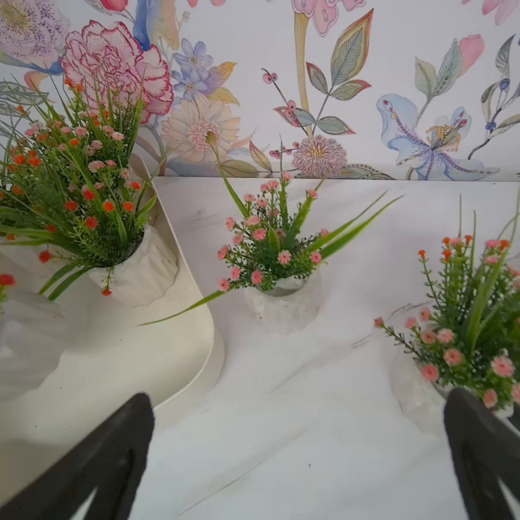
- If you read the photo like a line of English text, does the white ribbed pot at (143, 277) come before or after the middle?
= before
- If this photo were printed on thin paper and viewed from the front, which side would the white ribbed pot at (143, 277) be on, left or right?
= left
